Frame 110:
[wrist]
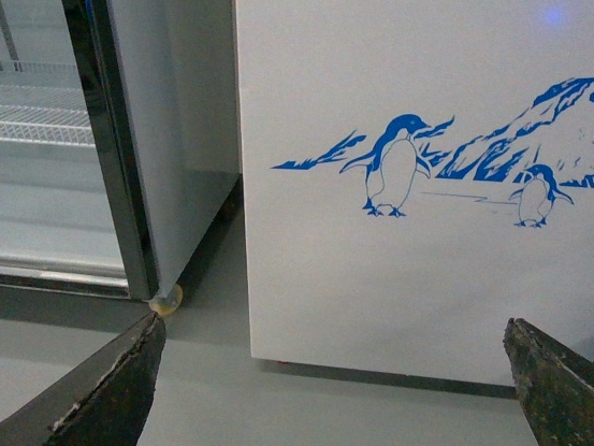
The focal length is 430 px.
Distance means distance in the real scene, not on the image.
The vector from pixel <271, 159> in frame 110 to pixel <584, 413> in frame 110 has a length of 17 inches.
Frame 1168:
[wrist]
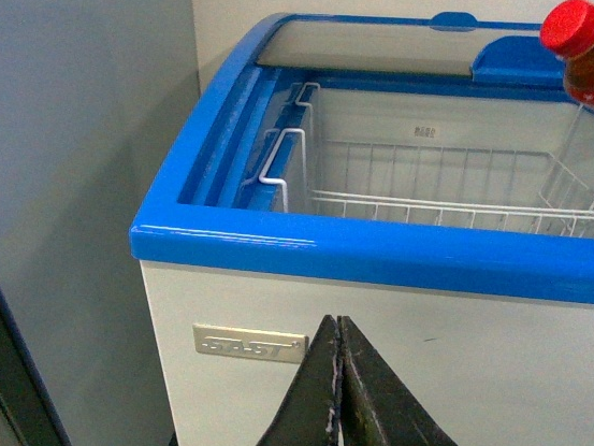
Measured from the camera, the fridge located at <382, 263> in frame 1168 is 9 inches away.
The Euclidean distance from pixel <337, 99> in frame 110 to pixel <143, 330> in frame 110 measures 15 inches.
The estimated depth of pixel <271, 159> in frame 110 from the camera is 19 inches.
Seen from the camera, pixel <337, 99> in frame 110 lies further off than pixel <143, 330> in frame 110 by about 14 inches.
